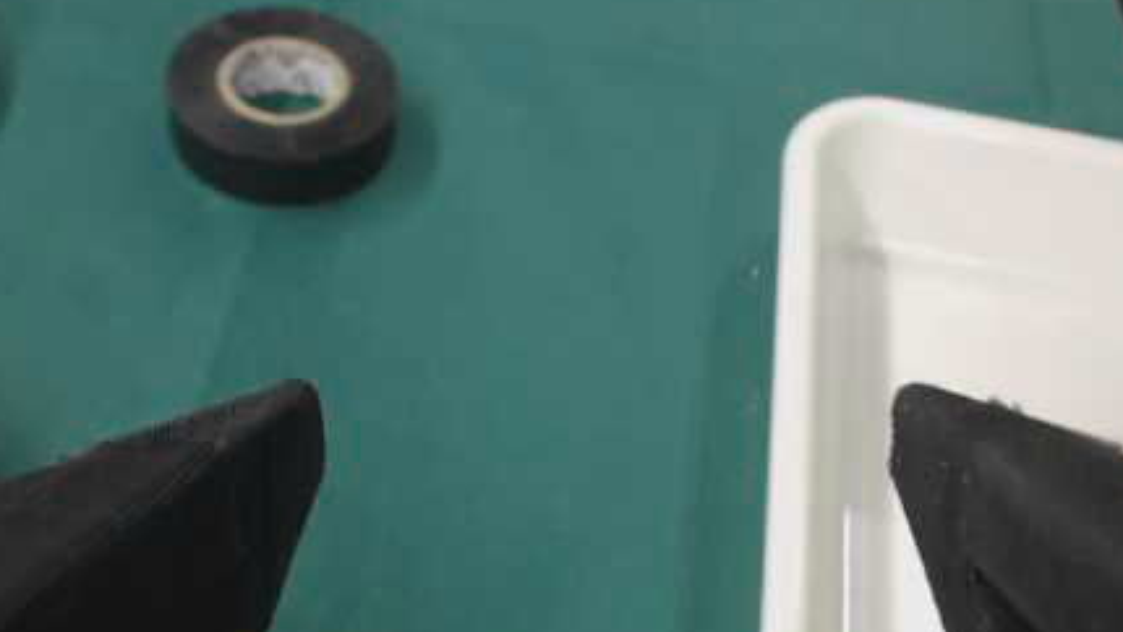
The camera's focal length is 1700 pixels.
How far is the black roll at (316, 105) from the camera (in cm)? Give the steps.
Physical span ≈ 6.2 cm
Edges: (171, 105), (395, 105)
Span in the image = 395 − 171 = 224 px
Depth = focal length × physical span ÷ span in the image = 1700 × 6.2 ÷ 224 = 47.1 cm
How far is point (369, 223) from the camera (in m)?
0.477
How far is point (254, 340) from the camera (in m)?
0.443
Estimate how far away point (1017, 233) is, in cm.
50.2
